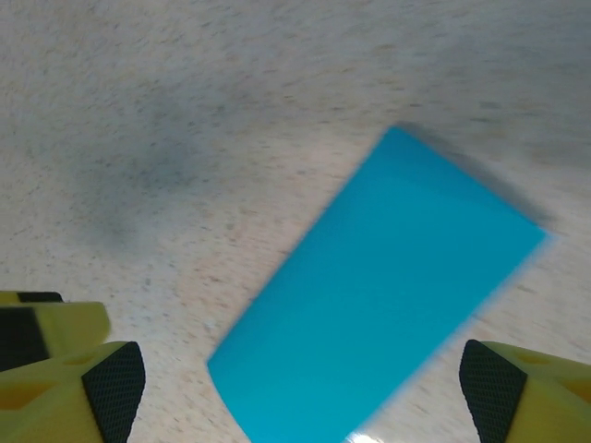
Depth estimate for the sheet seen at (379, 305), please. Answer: Roughly 20.6 cm.
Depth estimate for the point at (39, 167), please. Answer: Roughly 33.8 cm.
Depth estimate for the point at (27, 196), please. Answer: Roughly 34.4 cm.
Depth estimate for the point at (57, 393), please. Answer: Roughly 6.5 cm.
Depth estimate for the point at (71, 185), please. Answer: Roughly 31.8 cm.
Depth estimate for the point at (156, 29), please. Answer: Roughly 28.3 cm.
